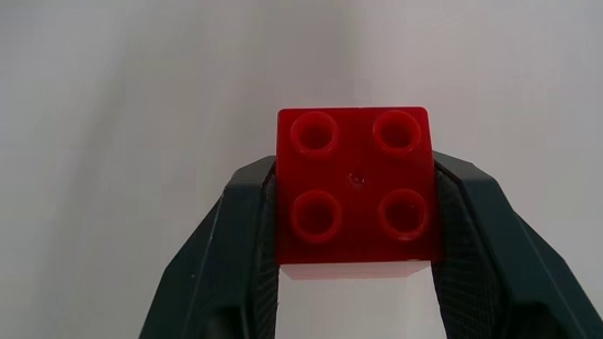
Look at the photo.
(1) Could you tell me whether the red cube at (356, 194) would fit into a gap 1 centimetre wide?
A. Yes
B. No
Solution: B.
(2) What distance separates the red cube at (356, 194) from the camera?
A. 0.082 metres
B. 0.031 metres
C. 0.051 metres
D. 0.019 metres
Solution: A.
